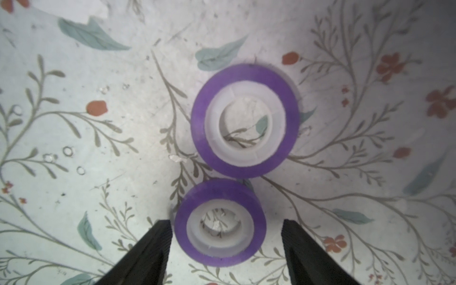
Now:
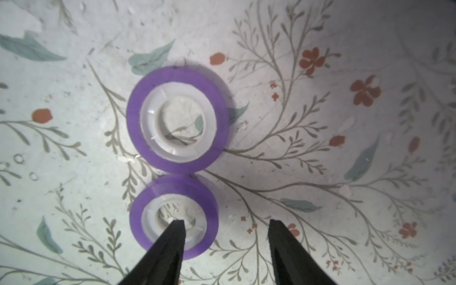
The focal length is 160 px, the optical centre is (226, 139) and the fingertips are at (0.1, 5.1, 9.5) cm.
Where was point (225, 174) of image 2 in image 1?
[279, 180]
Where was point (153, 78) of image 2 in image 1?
[225, 76]
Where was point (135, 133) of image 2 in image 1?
[198, 133]
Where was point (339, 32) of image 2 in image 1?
[424, 38]
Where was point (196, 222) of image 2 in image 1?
[241, 228]
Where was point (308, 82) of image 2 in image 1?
[382, 89]
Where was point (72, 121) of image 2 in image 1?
[128, 115]
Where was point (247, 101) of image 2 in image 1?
[315, 105]
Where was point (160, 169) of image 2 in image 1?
[217, 171]
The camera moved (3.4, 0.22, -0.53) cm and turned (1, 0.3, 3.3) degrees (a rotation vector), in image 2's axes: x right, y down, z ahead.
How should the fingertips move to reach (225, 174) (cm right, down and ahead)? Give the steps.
Match in image 1: (279, 180)
Lens distortion: small
Without the rotation = (279, 180) rotated by (-1, -0.3, -3.3) degrees = (281, 180)
Shift in x = 281 - 225 = 56 px
Pixels from centre = 281 - 226 = 55 px
Depth = (focal length * move right - pixels from centre * move ahead) / shift = (160 * 3.4 - 55 * (-0.53)) / 56 = (544 - (-29.15)) / 56 = 573.15 / 56 = 10.2 cm
Right of the camera = (x - centre x) * depth / focal length = (225 - 226) * 10.2 / 160 = -0.1 cm
Down from the camera = (y - centre y) * depth / focal length = (174 - 139) * 10.2 / 160 = 2.2 cm
From the fingertips = (right, down, depth) - fingertips = (-0.1, 2.2, 10.2) - (0.1, 5.1, 9.5) = (-0.2, -2.9, 0.7) cm
Between the fingers? no
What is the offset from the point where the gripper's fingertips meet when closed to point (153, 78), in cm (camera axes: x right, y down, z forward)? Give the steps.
Match in image 1: (225, 76)
Lens distortion: small
Without the rotation = (225, 76) rotated by (-1, -0.3, -3.3) degrees = (221, 79)
Shift in x = 221 - 153 = 68 px
Pixels from centre = 221 - 226 = -5 px
Depth = (focal length * move right - pixels from centre * move ahead) / shift = (160 * 3.4 - (-5) * (-0.53)) / 68 = (544 - 2.65) / 68 = 541.35 / 68 = 8.0 cm
Right of the camera ~ -3.6 cm
Down from the camera ~ -2.8 cm
From the fingertips = (right, down, depth) - fingertips = (-3.6, -2.8, 8.0) - (0.1, 5.1, 9.5) = (-3.7, -7.9, -1.5) cm
Between the fingers? no
